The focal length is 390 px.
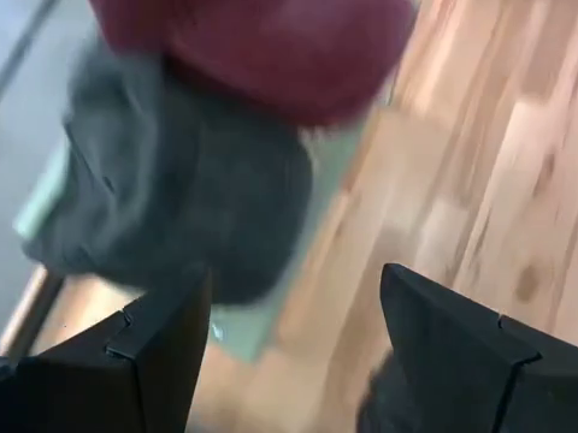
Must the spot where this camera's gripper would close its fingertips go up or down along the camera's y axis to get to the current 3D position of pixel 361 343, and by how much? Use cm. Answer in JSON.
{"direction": "down", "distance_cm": 11.2}

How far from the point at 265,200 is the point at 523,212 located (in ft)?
1.045

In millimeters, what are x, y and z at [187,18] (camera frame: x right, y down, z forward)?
(-62, -120, 232)

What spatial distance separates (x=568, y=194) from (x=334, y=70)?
0.319m

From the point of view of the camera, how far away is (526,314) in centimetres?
40.2

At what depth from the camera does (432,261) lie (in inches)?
16.65

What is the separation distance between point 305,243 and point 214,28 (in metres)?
0.154

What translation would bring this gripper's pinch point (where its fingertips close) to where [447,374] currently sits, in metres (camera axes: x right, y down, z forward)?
(0.028, 0.011, -0.033)

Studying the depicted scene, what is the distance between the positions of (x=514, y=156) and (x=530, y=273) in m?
0.128

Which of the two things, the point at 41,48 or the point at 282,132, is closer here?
the point at 282,132

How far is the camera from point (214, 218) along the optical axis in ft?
0.801

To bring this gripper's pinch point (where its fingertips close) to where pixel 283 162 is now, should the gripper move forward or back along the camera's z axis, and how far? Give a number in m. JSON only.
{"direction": "forward", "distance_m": 0.145}

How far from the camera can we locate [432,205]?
0.438m

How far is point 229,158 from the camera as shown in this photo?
25.2 centimetres

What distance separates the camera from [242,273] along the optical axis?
0.792 ft

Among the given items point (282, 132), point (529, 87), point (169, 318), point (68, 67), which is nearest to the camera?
point (169, 318)

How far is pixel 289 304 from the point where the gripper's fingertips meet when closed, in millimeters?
325

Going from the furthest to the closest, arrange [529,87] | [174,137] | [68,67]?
[68,67] → [529,87] → [174,137]

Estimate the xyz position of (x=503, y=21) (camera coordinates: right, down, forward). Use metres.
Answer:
(0.258, -0.235, 0.486)

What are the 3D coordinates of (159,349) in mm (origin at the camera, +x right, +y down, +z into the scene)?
(-22, 23, 65)

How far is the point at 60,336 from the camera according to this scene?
441 millimetres

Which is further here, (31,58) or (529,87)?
(31,58)

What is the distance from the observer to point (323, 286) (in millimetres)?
428

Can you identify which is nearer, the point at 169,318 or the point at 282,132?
the point at 169,318

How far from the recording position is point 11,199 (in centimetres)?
145.5

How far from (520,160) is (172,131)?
1.256ft

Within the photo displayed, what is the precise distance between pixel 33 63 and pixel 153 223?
1.846 metres
